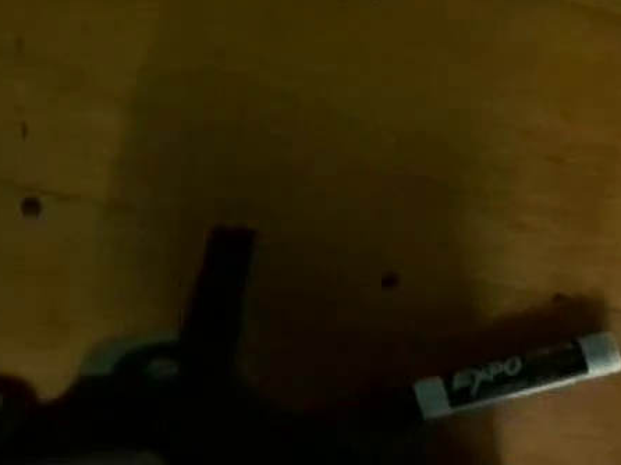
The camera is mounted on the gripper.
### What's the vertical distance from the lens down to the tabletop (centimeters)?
~43.2 centimeters

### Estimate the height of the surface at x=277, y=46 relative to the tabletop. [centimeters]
~0.0 centimeters

